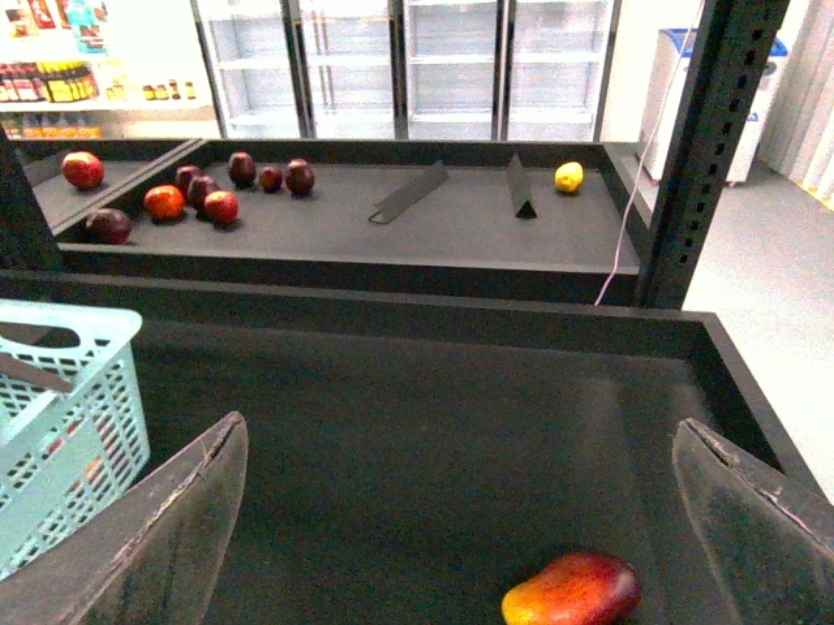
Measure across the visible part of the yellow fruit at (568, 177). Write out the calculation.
Physical size ≈ 8.3 cm
Endpoints: (568, 162), (568, 194)
Apparent size = 194 - 162 = 32 px
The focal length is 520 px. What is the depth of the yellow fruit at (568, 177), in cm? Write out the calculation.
Distance = focal length · physical size / apparent size = 520 · 8.3 / 32 = 134.9 cm
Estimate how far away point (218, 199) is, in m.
1.193
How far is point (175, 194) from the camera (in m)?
1.238
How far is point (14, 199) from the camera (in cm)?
85.8
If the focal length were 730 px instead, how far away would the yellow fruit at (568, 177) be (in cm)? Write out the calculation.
Distance = focal length · physical size / apparent size = 730 · 8.3 / 32 = 189.3 cm
